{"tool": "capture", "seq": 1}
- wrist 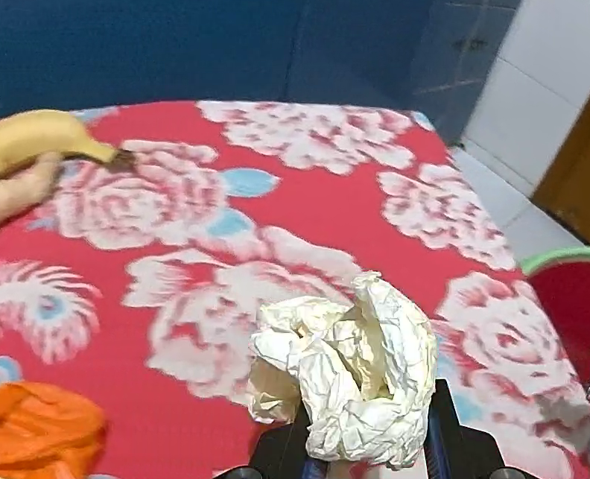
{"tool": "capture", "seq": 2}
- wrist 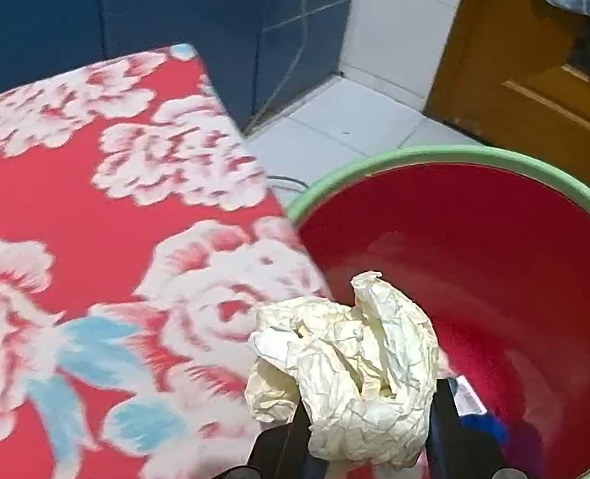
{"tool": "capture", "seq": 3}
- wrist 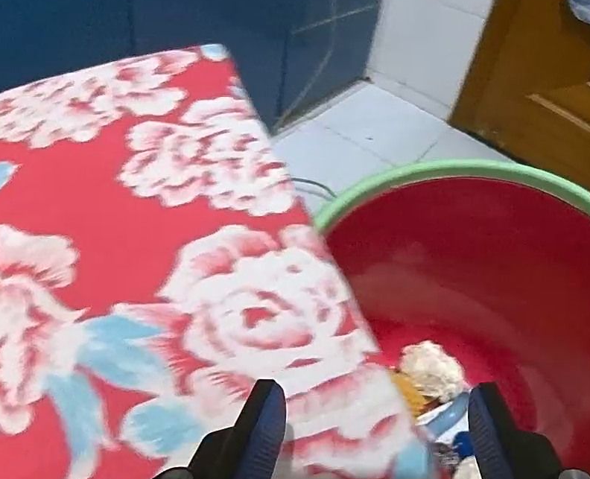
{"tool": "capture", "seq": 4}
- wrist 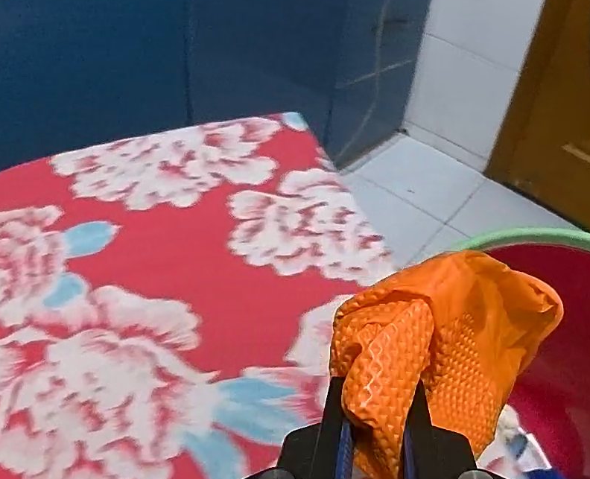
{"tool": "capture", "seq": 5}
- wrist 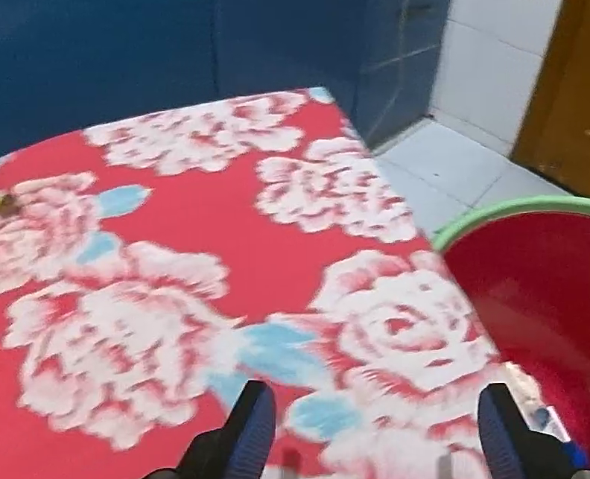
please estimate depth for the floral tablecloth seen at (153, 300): About 23.7 cm.
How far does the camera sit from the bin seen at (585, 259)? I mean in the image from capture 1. About 35.0 cm.
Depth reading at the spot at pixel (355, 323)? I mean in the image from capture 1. About 11.0 cm.
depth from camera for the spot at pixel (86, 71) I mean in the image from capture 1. About 50.0 cm.
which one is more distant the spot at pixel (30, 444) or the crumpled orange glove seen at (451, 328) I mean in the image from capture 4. The spot at pixel (30, 444).
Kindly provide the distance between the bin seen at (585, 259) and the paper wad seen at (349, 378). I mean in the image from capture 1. About 35.0 cm.
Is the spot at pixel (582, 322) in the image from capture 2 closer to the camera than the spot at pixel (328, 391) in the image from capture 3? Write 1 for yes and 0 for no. 0
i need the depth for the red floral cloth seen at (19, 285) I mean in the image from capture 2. About 19.4 cm.
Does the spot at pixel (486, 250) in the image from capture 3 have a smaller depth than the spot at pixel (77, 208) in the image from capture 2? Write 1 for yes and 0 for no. 0
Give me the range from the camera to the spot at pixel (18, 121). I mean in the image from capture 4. About 49.2 cm.
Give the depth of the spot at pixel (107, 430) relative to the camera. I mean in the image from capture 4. About 18.6 cm.
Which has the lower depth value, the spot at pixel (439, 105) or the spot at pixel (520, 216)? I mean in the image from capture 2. The spot at pixel (520, 216).
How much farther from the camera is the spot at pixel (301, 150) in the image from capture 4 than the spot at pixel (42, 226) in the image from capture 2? 13.1 cm.
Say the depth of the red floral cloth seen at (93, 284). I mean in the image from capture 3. About 19.8 cm.
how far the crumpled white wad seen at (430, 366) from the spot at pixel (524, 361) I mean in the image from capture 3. About 9.2 cm.
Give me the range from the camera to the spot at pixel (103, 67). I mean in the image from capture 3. About 32.3 cm.
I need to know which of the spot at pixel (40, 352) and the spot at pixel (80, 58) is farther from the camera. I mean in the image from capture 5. The spot at pixel (80, 58).
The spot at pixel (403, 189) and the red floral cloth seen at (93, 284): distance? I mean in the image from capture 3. About 20.3 cm.
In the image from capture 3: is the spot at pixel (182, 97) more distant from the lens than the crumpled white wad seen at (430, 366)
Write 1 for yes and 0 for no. 0
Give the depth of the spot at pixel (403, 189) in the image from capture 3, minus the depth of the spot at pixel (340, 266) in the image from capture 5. 5.0 cm.
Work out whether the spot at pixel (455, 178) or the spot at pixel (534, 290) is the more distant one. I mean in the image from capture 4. The spot at pixel (455, 178).
